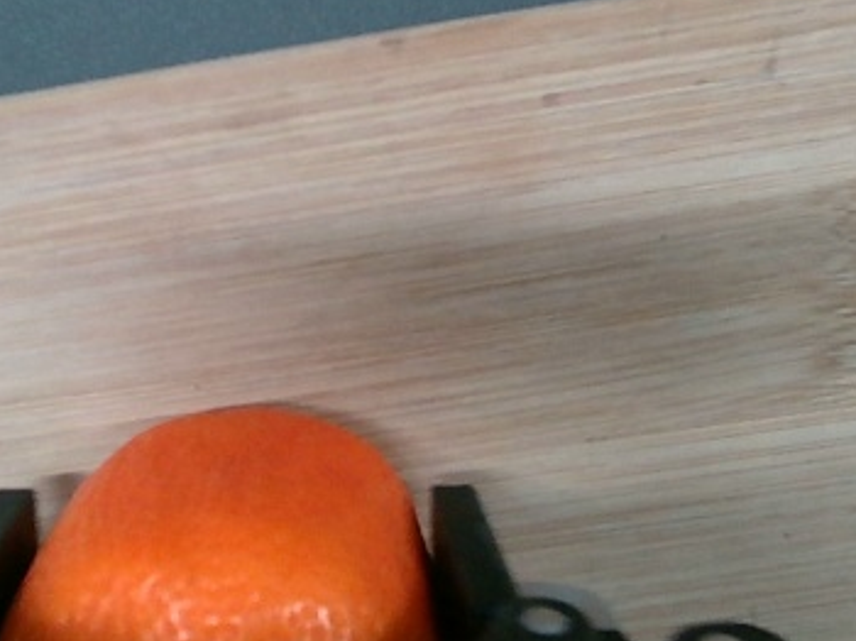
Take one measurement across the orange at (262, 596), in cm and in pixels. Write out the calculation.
True span ≈ 5.5 cm
Endpoints: (18, 596), (429, 596)
Apparent span = 429 - 18 = 411 px
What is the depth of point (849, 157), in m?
0.15
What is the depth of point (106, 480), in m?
0.14
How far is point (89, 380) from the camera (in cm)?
16.3
